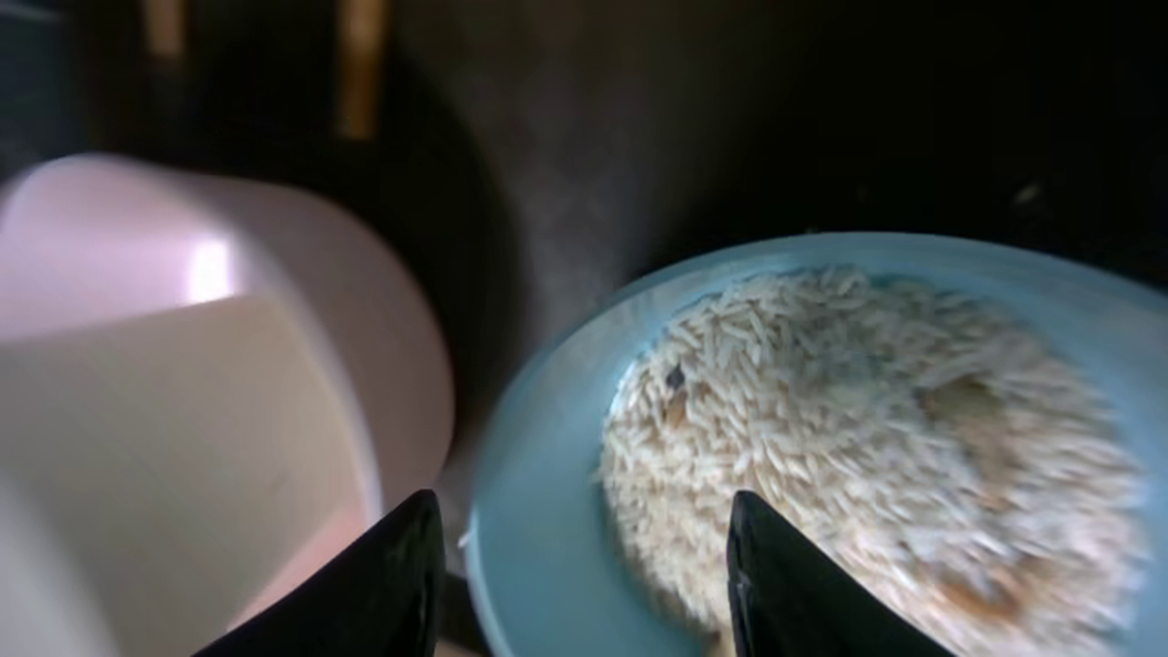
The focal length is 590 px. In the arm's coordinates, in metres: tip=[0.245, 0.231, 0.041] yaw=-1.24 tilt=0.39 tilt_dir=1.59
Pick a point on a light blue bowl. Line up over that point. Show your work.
Light blue bowl: pixel (561, 604)
Spot straight below the gripper: (637, 444)
Offset right in the image ≈ -0.010 m
Offset up in the image ≈ -0.028 m
Image right, in the arm's axes = (cos(yaw), sin(yaw)) = (cos(-1.24), sin(-1.24)) = (0.325, -0.946)
Image up, in the arm's axes = (-sin(yaw), cos(yaw)) = (0.946, 0.325)
Move = offset right × image right + offset up × image up = -0.010 × (0.325, -0.946) + (-0.028) × (0.946, 0.325) = (-0.030, 0.000) m
Goal = tip + move = (0.245, 0.231) + (-0.030, 0.000) = (0.215, 0.231) m
Distance to move = √((-0.030)² + 0.000²) = 0.030 m
Lined up already (within 0.02 m)? 0.030 ≥ 0.02, so no
